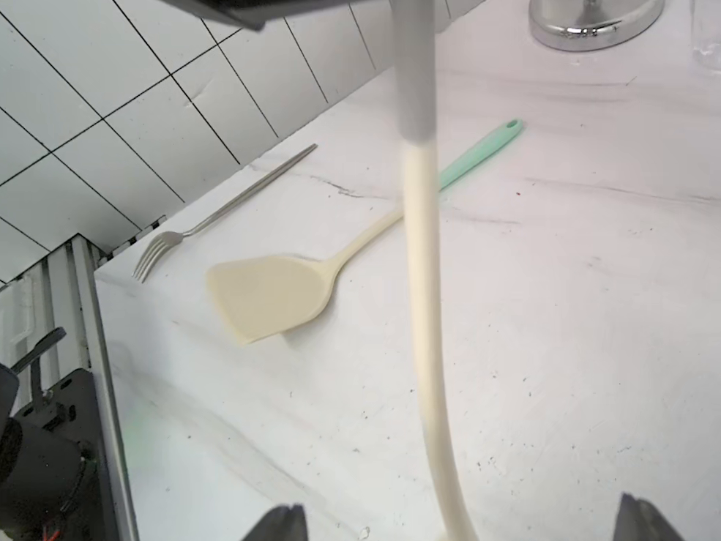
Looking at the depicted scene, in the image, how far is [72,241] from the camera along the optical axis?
0.65 metres

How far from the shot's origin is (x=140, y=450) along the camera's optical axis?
0.44 meters

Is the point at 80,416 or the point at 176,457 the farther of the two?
the point at 80,416

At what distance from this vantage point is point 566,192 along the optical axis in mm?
392

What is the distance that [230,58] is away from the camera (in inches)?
23.98

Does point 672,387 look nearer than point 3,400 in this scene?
Yes

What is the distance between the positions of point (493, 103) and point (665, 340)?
29.4cm

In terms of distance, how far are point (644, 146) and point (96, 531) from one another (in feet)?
1.66

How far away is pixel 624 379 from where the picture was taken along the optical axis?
0.29 metres

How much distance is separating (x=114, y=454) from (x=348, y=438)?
20.2 cm

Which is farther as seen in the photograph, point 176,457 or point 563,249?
point 176,457

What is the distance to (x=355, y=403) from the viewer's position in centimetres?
37.3

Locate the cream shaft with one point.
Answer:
(427,267)

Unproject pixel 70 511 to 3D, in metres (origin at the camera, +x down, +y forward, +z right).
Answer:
(0.163, 0.415, -0.204)

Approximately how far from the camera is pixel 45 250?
0.65 meters

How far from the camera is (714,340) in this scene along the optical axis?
0.28m

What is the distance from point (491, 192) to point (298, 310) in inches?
7.55

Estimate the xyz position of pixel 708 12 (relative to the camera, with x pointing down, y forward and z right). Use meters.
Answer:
(-0.207, 0.363, 0.297)

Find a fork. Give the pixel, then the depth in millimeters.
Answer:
(221, 217), 570 millimeters
